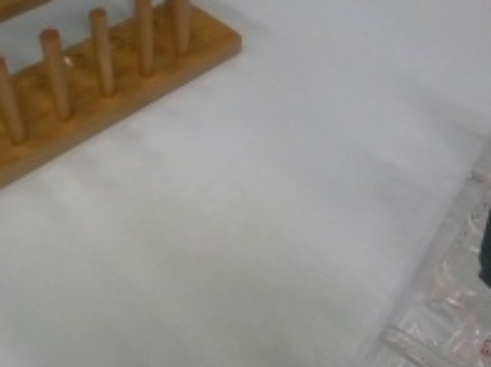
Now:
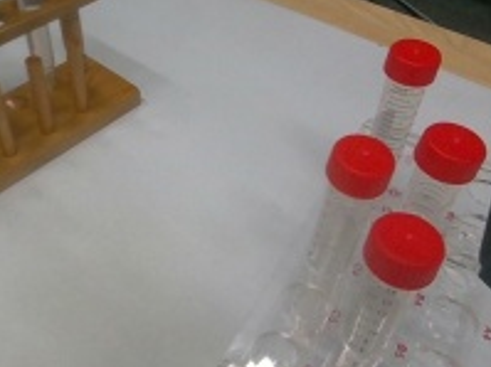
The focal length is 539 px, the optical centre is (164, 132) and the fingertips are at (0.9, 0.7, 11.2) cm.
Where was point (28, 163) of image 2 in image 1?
[125, 107]
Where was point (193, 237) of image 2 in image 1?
[306, 196]
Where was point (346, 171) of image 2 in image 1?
out of view
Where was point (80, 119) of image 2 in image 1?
[179, 63]
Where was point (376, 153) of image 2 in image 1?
out of view
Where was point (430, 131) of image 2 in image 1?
out of view
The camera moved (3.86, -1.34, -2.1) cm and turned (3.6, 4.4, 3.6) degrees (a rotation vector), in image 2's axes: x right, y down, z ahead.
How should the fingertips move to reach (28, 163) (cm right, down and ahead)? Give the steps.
Match in image 1: (125, 107)
Lens distortion: small
With the camera's turn undone = (125, 107) rotated by (-3.6, -4.4, -3.6) degrees = (83, 145)
Shift in x = 83 - 28 = 55 px
Pixels from centre = 83 - 164 = -81 px
Depth = (focal length * move right - pixels from centre * move ahead) / shift = (539 * 3.86 - (-81) * (-2.1)) / 55 = (2080.54 - 170.1) / 55 = 1910.44 / 55 = 34.7 cm
Right of the camera = (x - centre x) * depth / focal length = (28 - 164) * 34.7 / 539 = -8.8 cm
Down from the camera = (y - centre y) * depth / focal length = (163 - 132) * 34.7 / 539 = 2.0 cm
From the fingertips = (right, down, depth) - fingertips = (-8.8, 2.0, 34.7) - (0.9, 0.7, 11.2) = (-9.7, 1.3, 23.5) cm
Would the fingertips close on that exact spot? no
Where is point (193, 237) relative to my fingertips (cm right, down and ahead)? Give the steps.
Match in image 1: (306, 196)
Lens distortion: small
With the camera's turn undone = (306, 196) rotated by (-3.6, -4.4, -3.6) degrees = (268, 222)
Shift in x = 268 - 193 = 75 px
Pixels from centre = 268 - 164 = 104 px
Depth = (focal length * move right - pixels from centre * move ahead) / shift = (539 * 3.86 - 104 * (-2.1)) / 75 = (2080.54 - (-218.4)) / 75 = 2298.94 / 75 = 30.7 cm
Right of the camera = (x - centre x) * depth / focal length = (193 - 164) * 30.7 / 539 = 1.7 cm
Down from the camera = (y - centre y) * depth / focal length = (237 - 132) * 30.7 / 539 = 6.0 cm
From the fingertips = (right, down, depth) - fingertips = (1.7, 6.0, 30.7) - (0.9, 0.7, 11.2) = (0.8, 5.3, 19.5) cm
Would the fingertips close on that exact spot? no
